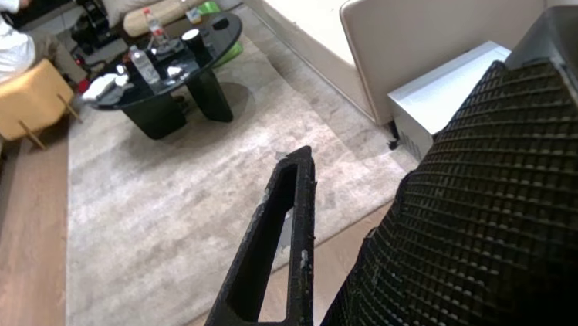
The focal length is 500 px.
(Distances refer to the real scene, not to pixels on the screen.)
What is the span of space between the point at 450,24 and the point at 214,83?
1429 mm

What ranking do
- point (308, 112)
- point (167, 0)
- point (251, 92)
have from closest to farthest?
point (308, 112)
point (251, 92)
point (167, 0)

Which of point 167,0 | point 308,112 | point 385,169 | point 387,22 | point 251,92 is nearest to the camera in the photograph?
point 387,22

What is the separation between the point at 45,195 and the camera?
3.23m

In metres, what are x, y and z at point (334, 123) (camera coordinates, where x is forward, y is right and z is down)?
(2.499, 0.234, -0.194)

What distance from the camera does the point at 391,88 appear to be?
1960mm

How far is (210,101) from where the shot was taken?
9.545 ft

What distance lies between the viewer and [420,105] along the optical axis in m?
1.83

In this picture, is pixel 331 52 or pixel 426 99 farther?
pixel 331 52

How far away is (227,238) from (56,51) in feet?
8.44

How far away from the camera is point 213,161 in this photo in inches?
107.09

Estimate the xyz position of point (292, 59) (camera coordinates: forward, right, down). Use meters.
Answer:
(3.210, 0.034, -0.653)

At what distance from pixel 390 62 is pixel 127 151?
195.7 cm

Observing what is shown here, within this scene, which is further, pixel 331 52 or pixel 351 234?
pixel 331 52

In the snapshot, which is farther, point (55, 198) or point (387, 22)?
point (55, 198)

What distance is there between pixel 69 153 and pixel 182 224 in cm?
161.7

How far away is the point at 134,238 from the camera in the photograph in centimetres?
248.9

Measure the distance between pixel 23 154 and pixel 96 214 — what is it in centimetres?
145.9

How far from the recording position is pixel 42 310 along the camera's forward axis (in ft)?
7.78

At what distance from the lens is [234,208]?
7.647ft

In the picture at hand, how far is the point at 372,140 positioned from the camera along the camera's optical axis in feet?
7.44

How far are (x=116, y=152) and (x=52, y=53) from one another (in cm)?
115.7

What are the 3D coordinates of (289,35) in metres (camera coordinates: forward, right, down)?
(2.811, 0.013, -0.707)
